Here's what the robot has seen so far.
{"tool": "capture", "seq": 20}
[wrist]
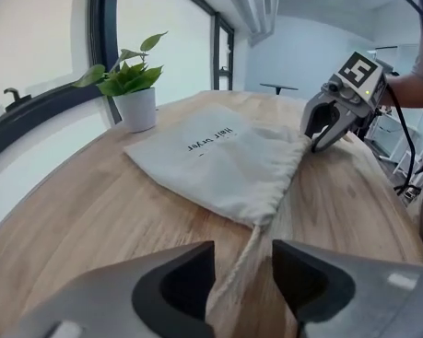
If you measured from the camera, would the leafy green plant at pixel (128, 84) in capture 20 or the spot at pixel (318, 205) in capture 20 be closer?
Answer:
spot at pixel (318, 205) in capture 20
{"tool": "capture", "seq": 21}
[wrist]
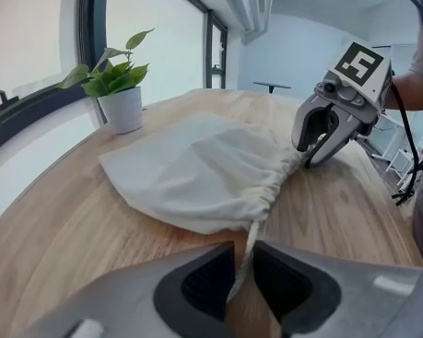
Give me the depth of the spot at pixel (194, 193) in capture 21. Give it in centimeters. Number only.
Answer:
13.8
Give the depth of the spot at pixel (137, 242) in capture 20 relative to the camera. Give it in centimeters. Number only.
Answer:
11.6
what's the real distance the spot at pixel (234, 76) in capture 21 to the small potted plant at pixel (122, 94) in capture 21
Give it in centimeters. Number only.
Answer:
280.4
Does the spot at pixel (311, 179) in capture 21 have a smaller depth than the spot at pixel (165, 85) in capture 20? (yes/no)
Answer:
Yes
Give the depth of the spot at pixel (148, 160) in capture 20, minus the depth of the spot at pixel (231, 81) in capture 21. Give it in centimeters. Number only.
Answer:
-229.7
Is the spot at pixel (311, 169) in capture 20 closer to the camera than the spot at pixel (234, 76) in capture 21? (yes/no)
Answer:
Yes
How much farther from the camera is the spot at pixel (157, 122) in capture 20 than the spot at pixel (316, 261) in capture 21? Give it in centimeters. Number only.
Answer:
35.2
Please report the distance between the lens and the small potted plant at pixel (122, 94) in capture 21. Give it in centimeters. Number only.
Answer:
26.3
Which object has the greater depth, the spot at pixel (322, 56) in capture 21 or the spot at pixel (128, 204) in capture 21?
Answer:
spot at pixel (322, 56) in capture 21
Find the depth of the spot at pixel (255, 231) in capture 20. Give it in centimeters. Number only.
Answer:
10.8
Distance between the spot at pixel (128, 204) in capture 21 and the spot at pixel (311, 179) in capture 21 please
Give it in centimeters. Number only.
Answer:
23.3
